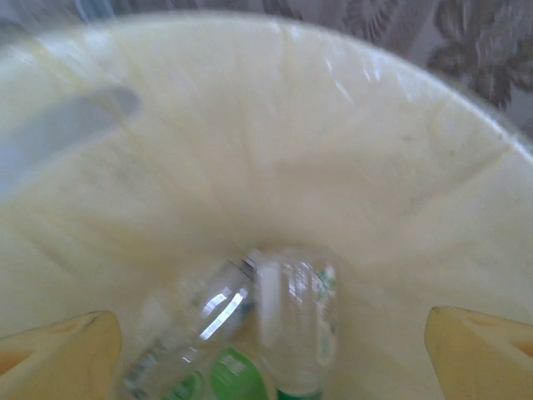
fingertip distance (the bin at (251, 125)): 0.129 m
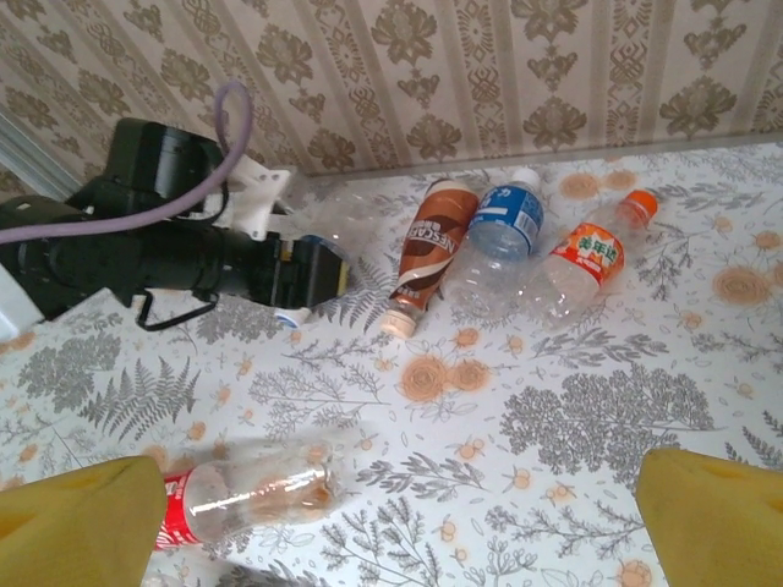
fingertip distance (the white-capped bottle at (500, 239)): 0.377 m
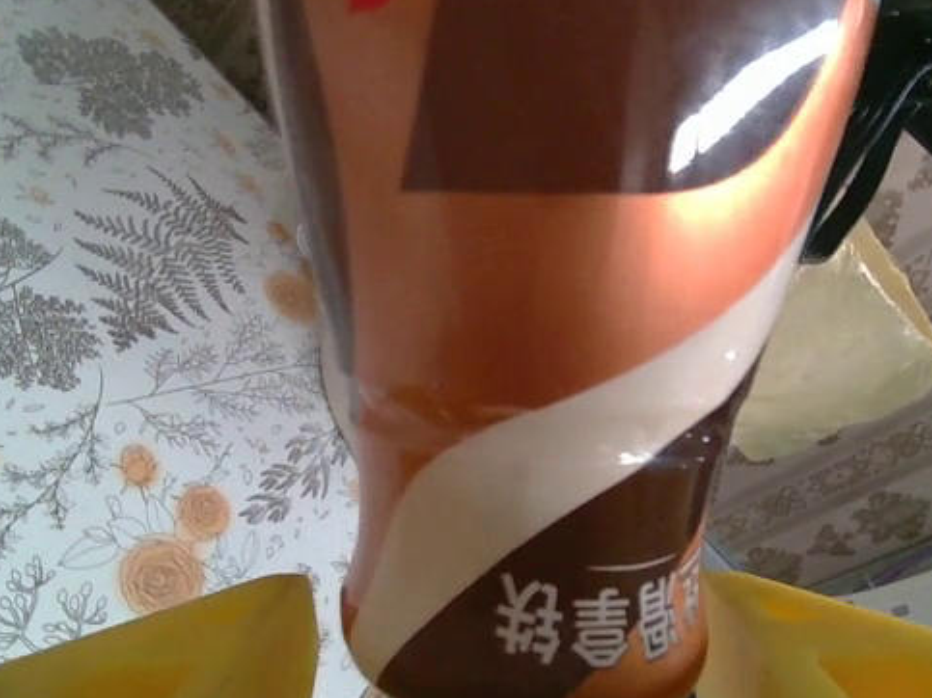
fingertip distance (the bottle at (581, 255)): 0.053 m
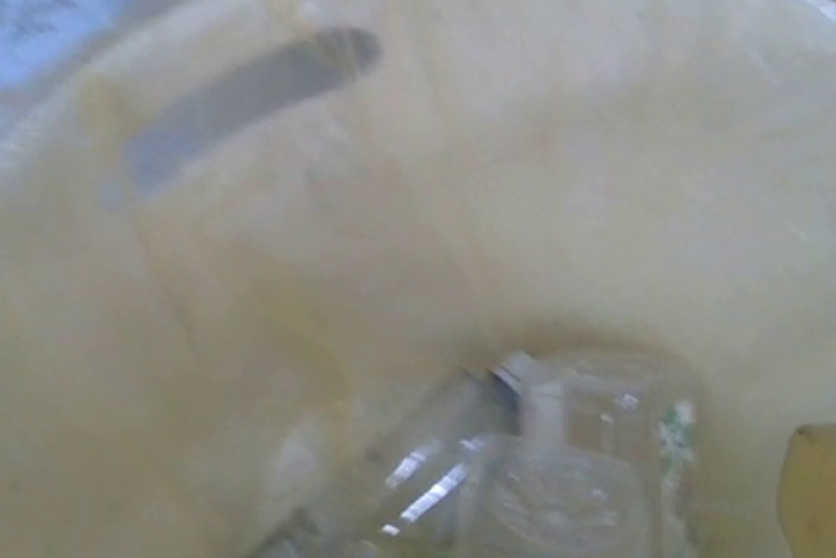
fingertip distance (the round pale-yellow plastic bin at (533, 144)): 0.189 m
